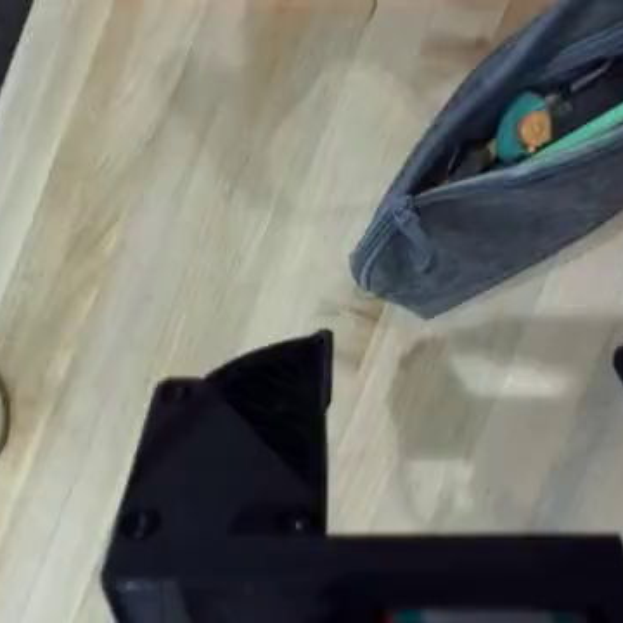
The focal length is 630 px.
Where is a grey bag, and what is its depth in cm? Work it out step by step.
Pixel: (454, 236)
Opposite edges: (476, 68), (593, 227)
Span in pixels = √((593 - 476)² + (227 - 68)²) = 197 px
Actual span ≈ 11.8 cm
Distance = focal length · actual span / span in pixels = 630 · 11.8 / 197 = 37.7 cm
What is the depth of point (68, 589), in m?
0.50
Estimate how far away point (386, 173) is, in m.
0.44
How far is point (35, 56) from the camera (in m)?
0.56
